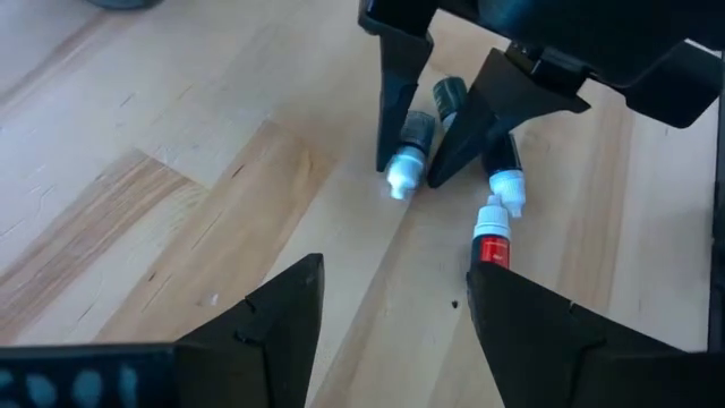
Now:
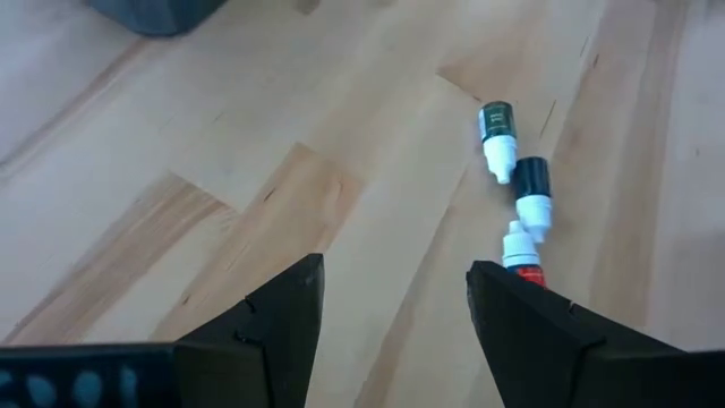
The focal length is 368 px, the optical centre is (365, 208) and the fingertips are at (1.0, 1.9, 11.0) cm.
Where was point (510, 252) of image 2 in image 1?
[483, 222]
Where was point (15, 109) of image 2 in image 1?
out of view
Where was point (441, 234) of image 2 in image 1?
[413, 210]
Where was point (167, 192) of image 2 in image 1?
[130, 168]
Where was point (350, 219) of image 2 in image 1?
[320, 196]
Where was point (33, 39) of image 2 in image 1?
out of view
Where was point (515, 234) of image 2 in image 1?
[491, 206]
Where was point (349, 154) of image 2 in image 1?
[320, 133]
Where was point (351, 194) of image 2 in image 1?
[322, 171]
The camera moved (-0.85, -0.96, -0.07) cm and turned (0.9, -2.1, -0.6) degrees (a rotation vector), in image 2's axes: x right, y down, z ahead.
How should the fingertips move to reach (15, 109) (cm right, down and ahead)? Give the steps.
Match in image 1: out of view, so can't triangulate
Depth ~ 17.7 cm
Right of the camera ~ -17.1 cm
Down from the camera ~ -4.8 cm
Offset = (right, down, depth) - fingertips = (-17.1, -4.8, 17.7) - (1.0, 1.9, 11.0) = (-18.1, -6.7, 6.7) cm
Would closing now pinch that exact spot? no
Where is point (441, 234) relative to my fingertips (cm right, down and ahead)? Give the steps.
Match in image 1: (413, 210)
Lens distortion: small
Corrected for the turn = (413, 210) rotated by (-0.9, 2.1, 0.6) degrees = (427, 216)
Disparity in y = 216 - 234 = -18 px
Pixels from centre = 216 - 208 = 8 px
Depth = (focal length * move down - pixels from centre * move ahead) / disparity = (368 * (-0.96) - 8 * (-0.07)) / (-18) = (-353.28 - (-0.56)) / (-18) = -352.72 / (-18) = 19.6 cm
Right of the camera = (x - centre x) * depth / focal length = (441 - 365) * 19.6 / 368 = 4.0 cm
Down from the camera = (y - centre y) * depth / focal length = (234 - 208) * 19.6 / 368 = 1.4 cm
Offset = (right, down, depth) - fingertips = (4.0, 1.4, 19.6) - (1.0, 1.9, 11.0) = (3.0, -0.5, 8.6) cm
Would closing now pinch that exact spot? no
